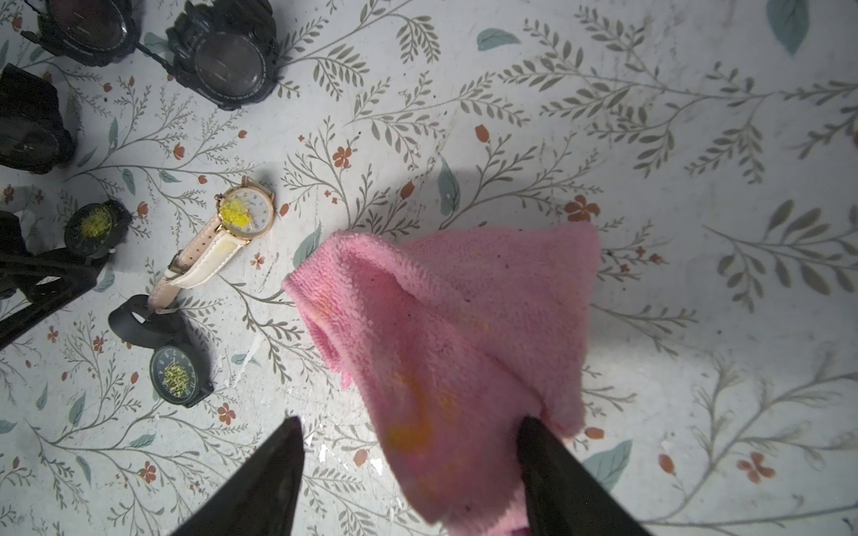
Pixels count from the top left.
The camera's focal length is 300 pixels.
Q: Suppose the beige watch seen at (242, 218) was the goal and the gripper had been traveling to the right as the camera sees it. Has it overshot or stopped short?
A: overshot
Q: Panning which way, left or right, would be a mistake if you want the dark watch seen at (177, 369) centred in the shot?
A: right
